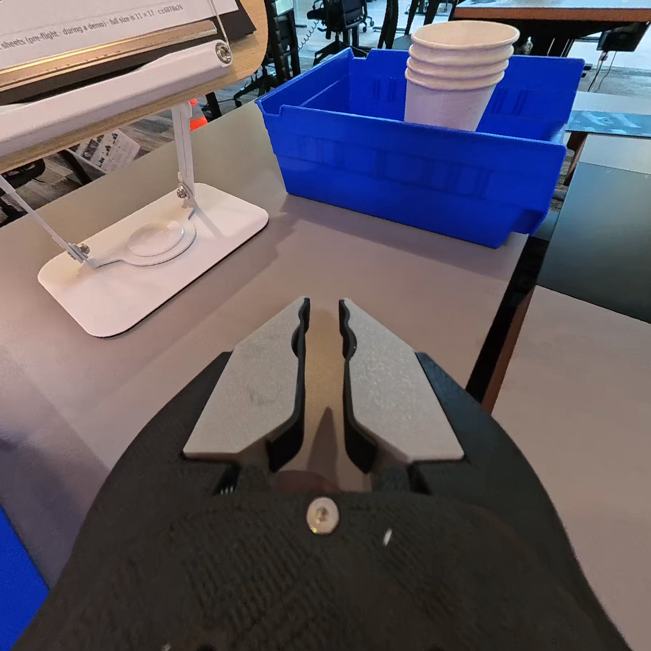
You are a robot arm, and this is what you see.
Does the surface at (506, 37) fall at a range of less than 10 centimeters from the camera? Return JSON. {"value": false}
Of the surface at (450, 347) and the surface at (297, 4), which one is farther from the camera? Return JSON. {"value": "surface at (297, 4)"}
Find the distance between the surface at (417, 322) and the camera. (in cm) Roughly is fine. Return JSON. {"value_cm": 24}
With the surface at (65, 527) as zero, what's the depth of the surface at (308, 22) in cm? Roughly is fine. Return JSON. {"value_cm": 356}
How much distance separates the camera from the surface at (71, 389) in cm? Roughly is fine. Return JSON. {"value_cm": 22}
